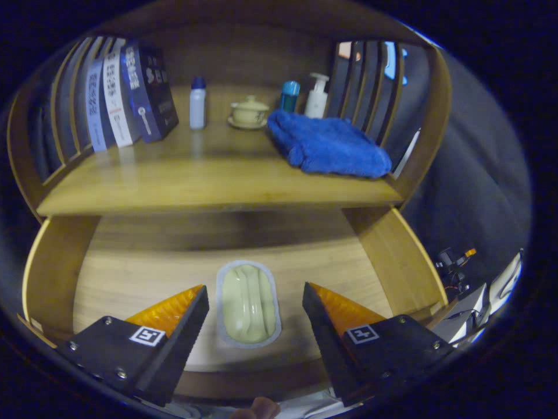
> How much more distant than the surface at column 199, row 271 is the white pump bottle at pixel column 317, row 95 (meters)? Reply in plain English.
The gap is 0.124 meters.
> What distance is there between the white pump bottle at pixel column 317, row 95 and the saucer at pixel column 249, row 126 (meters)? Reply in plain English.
That's roughly 0.179 meters.
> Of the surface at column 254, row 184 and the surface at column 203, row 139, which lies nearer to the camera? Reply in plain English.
That would be the surface at column 254, row 184.
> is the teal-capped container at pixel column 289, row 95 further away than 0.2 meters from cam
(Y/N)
Y.
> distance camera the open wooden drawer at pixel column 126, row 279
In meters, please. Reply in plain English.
I'd estimate 0.177 meters.
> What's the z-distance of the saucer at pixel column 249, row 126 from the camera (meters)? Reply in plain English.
Close to 0.338 meters.
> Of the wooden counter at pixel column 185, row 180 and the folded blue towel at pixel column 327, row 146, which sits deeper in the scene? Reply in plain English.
The folded blue towel is the more distant one.
